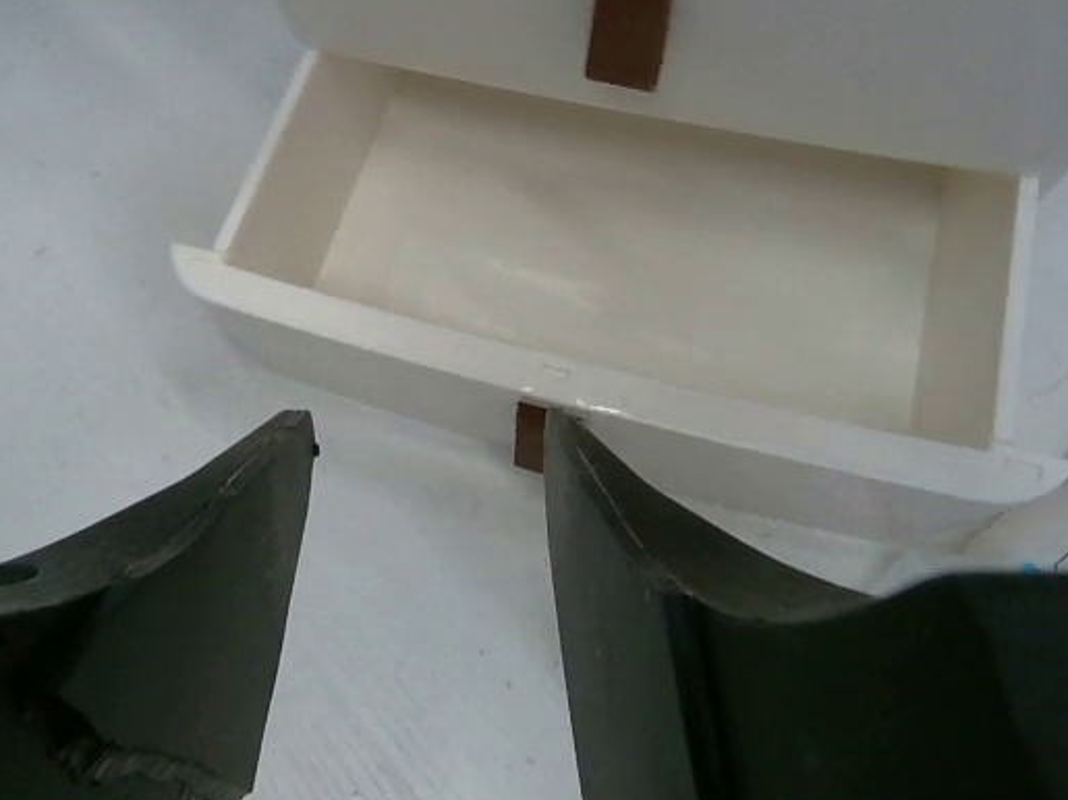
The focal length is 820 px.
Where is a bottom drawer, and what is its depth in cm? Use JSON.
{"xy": [780, 320], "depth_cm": 30.8}
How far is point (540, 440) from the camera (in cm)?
25.1
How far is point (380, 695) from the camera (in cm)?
28.0
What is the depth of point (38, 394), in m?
0.344
